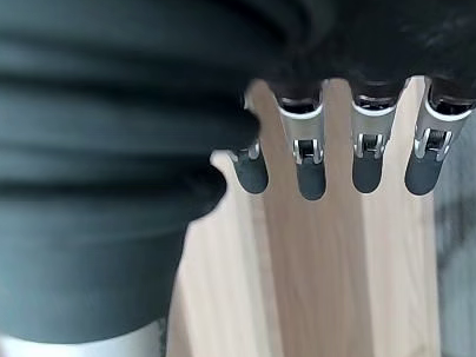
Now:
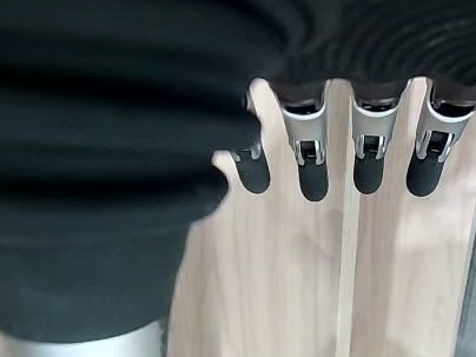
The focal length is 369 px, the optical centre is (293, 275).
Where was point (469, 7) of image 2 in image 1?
on the gripper
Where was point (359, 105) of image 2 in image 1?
on the gripper
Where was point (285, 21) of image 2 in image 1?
on the gripper
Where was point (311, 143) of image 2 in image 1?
on the gripper
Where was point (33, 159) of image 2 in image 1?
on the gripper
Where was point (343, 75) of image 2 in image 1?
on the gripper
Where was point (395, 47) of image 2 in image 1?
on the gripper
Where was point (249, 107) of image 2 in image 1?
on the gripper
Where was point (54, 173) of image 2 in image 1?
on the gripper
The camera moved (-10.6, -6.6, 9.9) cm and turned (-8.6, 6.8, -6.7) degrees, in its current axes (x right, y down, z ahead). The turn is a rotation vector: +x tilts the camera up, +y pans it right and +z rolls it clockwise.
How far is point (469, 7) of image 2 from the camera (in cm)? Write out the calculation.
In image 1: it moves with the camera, so can't triangulate
Depth ≈ 5.8 cm
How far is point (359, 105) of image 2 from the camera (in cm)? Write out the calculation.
In image 1: it moves with the camera, so can't triangulate
Depth ≈ 12.8 cm
